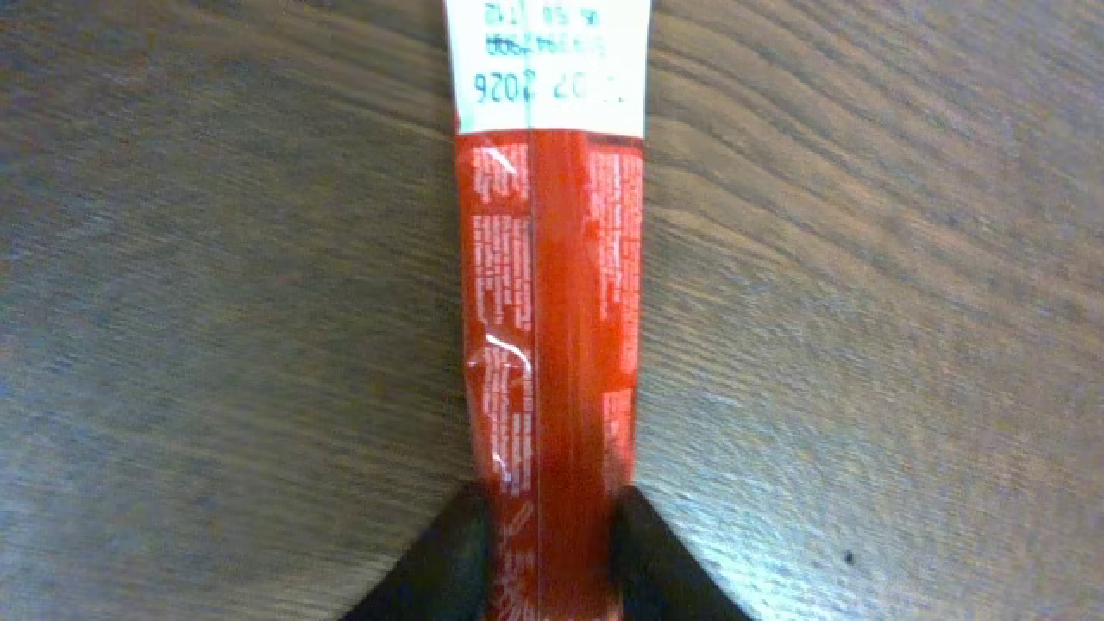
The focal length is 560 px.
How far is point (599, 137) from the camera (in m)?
0.087
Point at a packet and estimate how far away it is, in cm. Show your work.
Location: (549, 54)
Endpoints: (464, 310), (639, 310)
Size in pixels = 639 - 464 = 175 px
Real size: about 2.8 cm
Distance from the camera = focal length * real size / size in pixels = 560 * 2.8 / 175 = 9.0 cm
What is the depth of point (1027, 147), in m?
0.113
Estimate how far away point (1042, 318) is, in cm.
11.6
